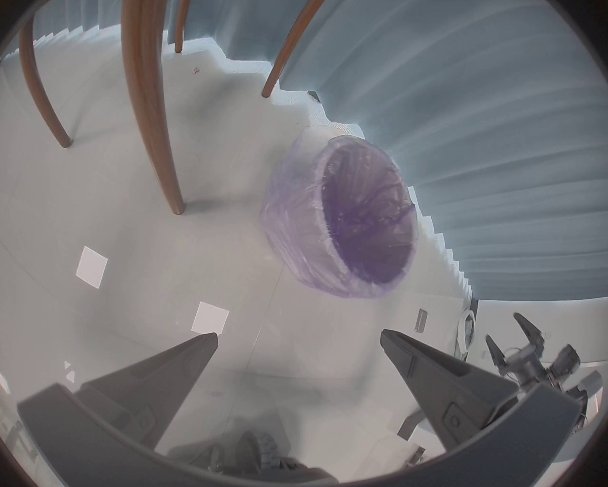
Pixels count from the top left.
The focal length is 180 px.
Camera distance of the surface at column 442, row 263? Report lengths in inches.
37.2 in.

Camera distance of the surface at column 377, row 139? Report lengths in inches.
21.5 in.

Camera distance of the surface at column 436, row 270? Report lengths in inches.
35.1 in.

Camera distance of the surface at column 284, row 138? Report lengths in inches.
18.1 in.

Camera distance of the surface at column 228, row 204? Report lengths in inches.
14.6 in.

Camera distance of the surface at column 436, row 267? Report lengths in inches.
35.2 in.

